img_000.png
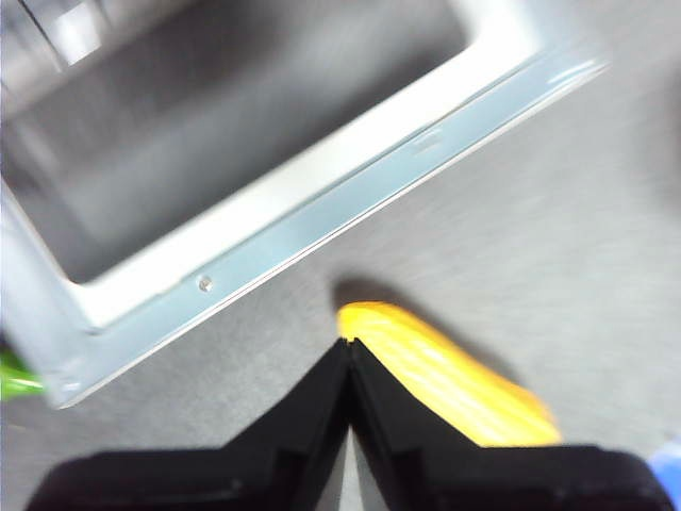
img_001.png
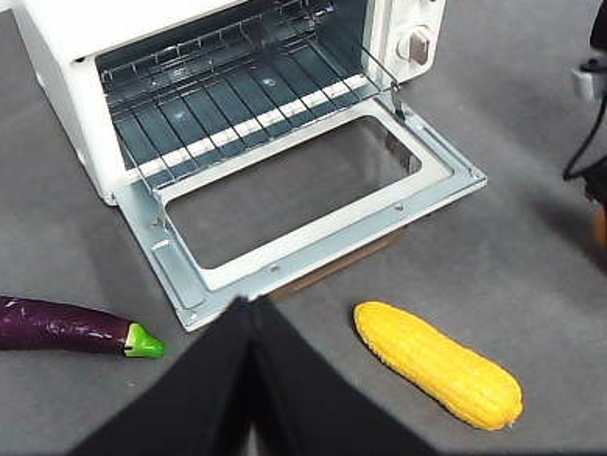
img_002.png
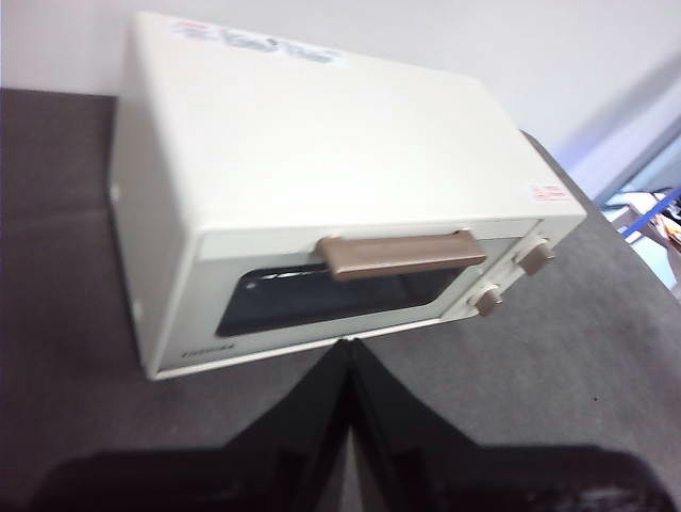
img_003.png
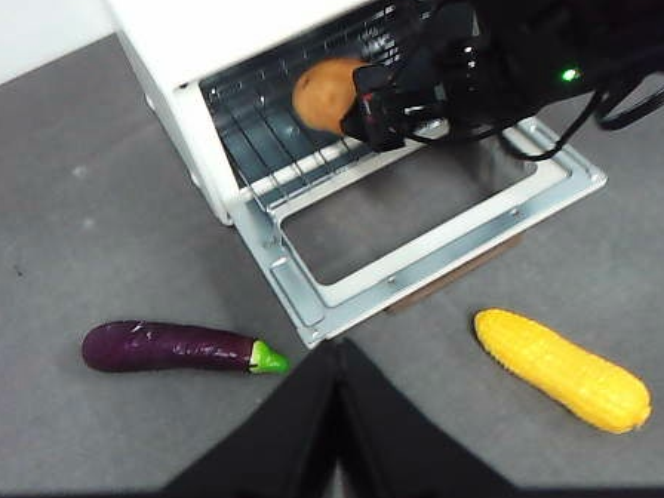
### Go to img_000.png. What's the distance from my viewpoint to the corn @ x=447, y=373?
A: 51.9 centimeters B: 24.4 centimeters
B

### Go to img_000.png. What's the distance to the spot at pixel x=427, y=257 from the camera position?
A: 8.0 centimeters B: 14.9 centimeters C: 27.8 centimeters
C

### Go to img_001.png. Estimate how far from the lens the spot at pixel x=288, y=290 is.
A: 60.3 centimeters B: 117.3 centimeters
A

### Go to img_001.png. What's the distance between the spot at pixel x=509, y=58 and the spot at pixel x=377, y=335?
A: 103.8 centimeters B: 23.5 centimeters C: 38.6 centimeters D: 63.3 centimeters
C

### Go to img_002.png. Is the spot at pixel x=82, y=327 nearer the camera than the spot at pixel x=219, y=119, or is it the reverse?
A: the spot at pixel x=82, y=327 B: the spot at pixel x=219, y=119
B

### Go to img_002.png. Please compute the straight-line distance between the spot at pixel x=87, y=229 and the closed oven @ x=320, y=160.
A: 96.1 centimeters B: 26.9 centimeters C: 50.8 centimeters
B

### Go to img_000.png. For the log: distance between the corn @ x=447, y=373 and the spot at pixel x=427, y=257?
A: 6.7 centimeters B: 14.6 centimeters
A

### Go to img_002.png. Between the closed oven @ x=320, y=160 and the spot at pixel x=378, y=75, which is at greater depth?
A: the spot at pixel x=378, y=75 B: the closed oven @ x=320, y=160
A

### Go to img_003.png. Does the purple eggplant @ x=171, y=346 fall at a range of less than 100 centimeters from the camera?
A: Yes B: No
A

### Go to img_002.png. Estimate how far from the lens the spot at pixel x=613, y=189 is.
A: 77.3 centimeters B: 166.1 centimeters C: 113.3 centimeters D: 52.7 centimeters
B

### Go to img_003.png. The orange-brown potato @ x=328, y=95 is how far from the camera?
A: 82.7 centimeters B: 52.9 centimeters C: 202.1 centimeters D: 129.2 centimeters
B

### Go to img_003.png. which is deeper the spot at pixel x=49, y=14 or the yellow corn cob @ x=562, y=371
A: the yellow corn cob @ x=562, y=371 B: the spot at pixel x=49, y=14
B

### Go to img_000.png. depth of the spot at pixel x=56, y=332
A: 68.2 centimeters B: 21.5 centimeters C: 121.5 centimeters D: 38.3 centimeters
B

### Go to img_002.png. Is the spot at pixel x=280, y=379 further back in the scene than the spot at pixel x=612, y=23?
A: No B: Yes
A

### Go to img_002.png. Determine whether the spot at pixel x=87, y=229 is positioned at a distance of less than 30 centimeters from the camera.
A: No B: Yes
A

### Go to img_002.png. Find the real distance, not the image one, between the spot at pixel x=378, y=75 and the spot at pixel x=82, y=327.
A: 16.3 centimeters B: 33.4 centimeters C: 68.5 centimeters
B

